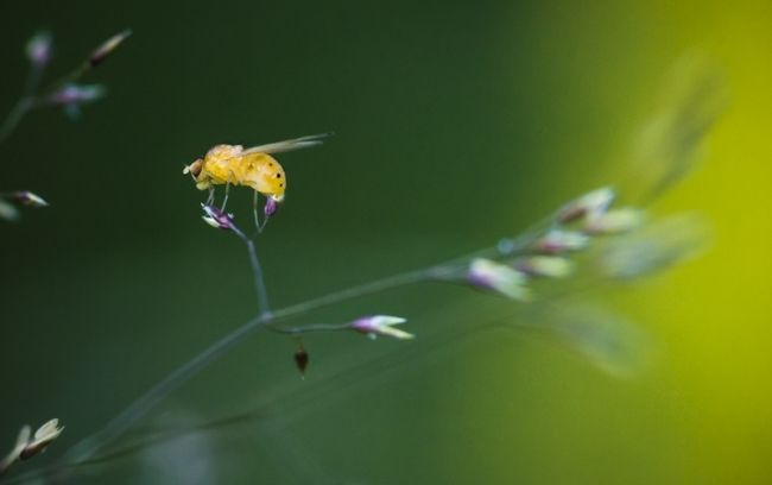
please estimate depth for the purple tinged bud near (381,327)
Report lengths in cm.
4.5 centimeters
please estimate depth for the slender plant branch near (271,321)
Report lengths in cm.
4.9 centimeters
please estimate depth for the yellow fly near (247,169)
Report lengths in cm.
4.6 centimeters
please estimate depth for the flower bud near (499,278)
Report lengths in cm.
4.6 centimeters
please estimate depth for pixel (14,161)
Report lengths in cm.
6.5 centimeters
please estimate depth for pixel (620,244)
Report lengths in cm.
5.5 centimeters
